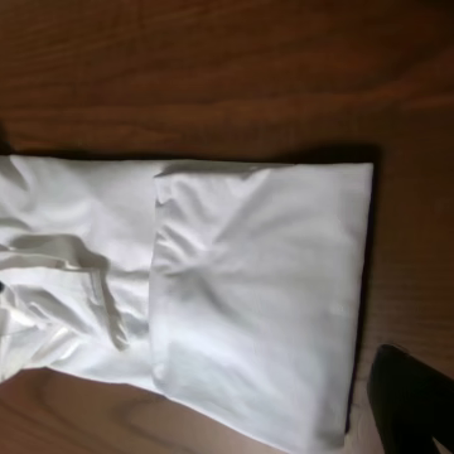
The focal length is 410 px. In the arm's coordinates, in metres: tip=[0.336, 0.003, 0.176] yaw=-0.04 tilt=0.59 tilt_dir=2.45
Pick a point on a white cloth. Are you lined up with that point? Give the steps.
White cloth: pixel (175, 265)
Spot straight below the gripper: (305, 261)
Offset right in the image ~ -0.090 m
Offset up in the image ~ -0.012 m
Image right, in the arm's axes = (cos(yaw), sin(yaw)) = (cos(-0.04), sin(-0.04)) = (0.999, -0.040)
Image up, in the arm's axes = (-sin(yaw), cos(yaw)) = (0.040, 0.999)
Move = offset right * image right + offset up * image up = -0.090 * (0.999, -0.040) + (-0.012) * (0.040, 0.999) = (-0.090, -0.008) m
Target = tip + move = (0.336, 0.003) + (-0.090, -0.008) = (0.246, -0.005) m
Length of the move = sqrt((-0.090)**2 + (-0.008)**2) = 0.090 m
Lined up (within 0.02 m)? 0.090 >= 0.02, so no
